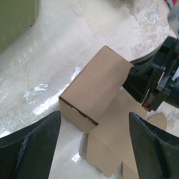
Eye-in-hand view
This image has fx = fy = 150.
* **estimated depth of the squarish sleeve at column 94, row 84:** 19.8 centimeters
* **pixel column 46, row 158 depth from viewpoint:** 11.1 centimeters
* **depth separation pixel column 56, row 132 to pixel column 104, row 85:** 6.3 centimeters
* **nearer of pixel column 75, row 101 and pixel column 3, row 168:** pixel column 3, row 168
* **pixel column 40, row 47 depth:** 29.4 centimeters
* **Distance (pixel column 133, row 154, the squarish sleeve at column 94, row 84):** 19.5 centimeters
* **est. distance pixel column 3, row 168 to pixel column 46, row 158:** 5.1 centimeters
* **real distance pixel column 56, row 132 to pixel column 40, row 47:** 21.0 centimeters
